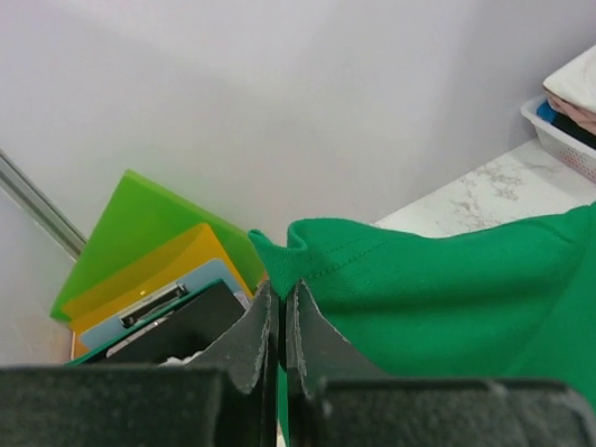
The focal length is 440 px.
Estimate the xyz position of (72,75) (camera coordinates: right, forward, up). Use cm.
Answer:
(-33.6, 64.4, 22.0)

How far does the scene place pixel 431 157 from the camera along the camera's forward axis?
931 mm

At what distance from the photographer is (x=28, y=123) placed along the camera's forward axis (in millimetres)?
658

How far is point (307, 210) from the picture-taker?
0.906m

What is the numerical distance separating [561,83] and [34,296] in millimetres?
985

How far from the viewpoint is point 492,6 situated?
2.576 feet

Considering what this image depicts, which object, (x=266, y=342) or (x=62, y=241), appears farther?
(x=62, y=241)

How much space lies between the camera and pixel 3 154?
671 mm

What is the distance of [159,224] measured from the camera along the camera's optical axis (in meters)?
0.710

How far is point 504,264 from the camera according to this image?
177 mm

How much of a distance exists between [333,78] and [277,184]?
0.716 feet

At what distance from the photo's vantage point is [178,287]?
1.886 ft

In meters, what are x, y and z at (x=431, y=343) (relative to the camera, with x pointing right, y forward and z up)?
(0.051, 0.169, -0.046)

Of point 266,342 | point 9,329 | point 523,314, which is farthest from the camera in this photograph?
point 9,329

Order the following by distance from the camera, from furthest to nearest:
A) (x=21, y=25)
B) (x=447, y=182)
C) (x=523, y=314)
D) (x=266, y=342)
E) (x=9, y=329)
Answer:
(x=447, y=182) → (x=21, y=25) → (x=9, y=329) → (x=523, y=314) → (x=266, y=342)

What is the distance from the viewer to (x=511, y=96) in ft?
2.973

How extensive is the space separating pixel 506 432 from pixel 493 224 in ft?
2.942

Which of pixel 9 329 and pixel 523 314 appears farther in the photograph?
pixel 9 329

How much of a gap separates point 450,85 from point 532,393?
90.6cm

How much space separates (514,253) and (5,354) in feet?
1.871

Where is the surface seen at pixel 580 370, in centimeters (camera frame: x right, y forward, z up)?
(12.5, 19.4, -6.5)

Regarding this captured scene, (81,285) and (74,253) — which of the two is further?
(74,253)

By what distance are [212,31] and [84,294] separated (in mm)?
437
